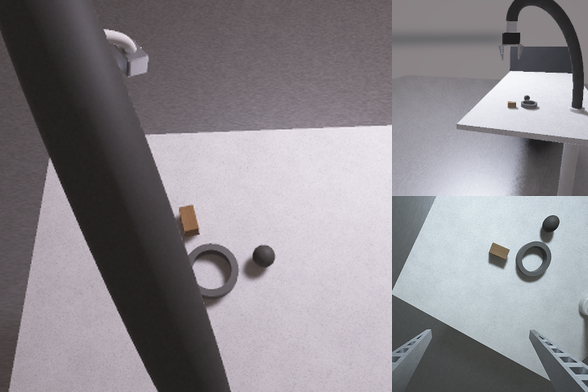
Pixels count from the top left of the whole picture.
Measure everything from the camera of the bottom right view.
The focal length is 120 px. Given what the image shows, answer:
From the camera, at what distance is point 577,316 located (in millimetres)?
464

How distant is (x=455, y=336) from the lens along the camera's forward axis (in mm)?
1365

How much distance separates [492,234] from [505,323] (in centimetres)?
30.9

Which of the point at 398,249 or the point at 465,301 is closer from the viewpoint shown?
the point at 465,301

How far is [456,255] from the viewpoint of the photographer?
371mm

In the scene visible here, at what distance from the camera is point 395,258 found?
1.09m

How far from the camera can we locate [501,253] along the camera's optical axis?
1.153ft

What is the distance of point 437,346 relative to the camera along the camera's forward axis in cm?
138.1

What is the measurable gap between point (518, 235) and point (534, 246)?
62mm

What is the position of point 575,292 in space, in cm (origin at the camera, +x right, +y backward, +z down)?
(29.9, -43.8, -0.3)

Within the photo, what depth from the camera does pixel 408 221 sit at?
1.02 m

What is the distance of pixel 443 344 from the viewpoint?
1378 millimetres

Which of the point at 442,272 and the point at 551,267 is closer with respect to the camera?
the point at 442,272

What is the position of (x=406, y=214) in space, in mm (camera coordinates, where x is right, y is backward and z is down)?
(-752, -1005, -708)

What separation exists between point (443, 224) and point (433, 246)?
0.07 m

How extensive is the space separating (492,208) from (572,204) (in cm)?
23.4
